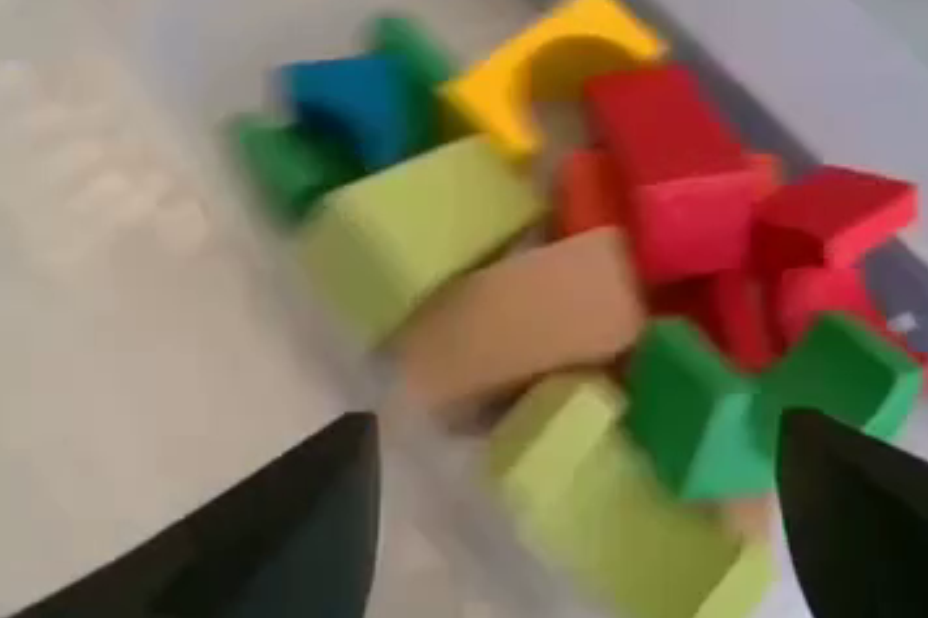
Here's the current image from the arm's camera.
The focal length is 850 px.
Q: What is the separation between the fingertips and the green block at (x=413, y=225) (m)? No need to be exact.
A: 0.10 metres.
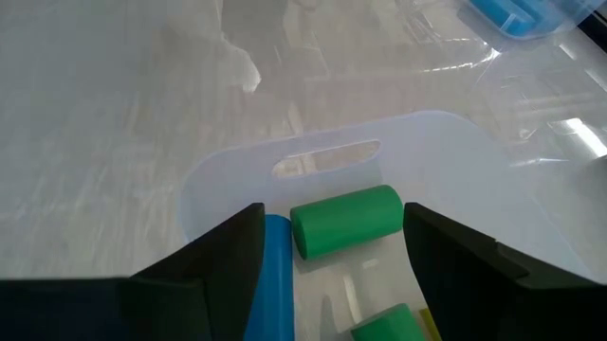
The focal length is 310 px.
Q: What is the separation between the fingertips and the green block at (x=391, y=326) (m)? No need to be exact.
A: 0.07 metres.
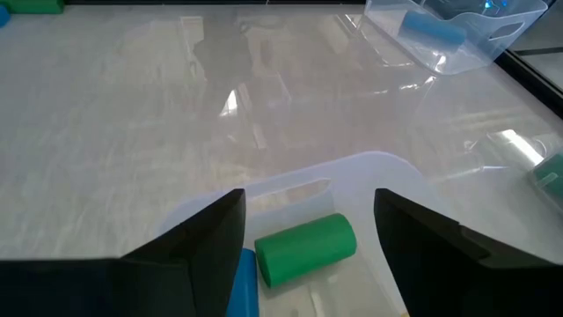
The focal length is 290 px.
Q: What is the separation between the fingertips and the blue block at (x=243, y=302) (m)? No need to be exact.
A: 0.08 metres.
